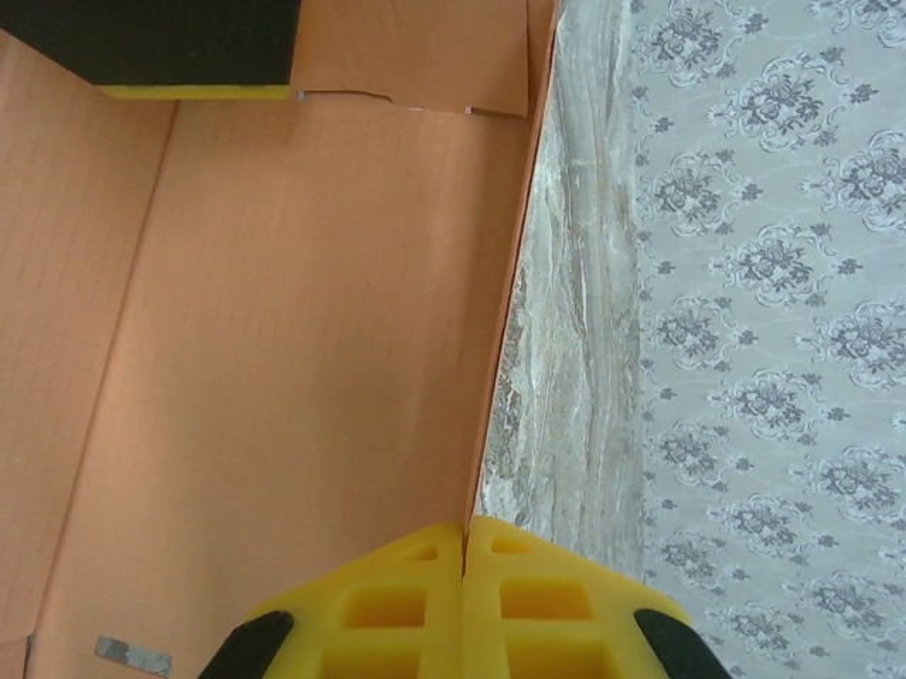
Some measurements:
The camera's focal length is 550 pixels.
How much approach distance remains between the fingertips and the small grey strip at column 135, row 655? 0.9 inches.
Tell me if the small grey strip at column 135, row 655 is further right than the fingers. No.
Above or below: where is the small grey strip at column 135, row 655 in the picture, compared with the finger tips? Below.
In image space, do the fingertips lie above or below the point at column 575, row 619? Above.
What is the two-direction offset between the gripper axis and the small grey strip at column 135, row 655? Left 3.2 inches, down 2.3 inches.
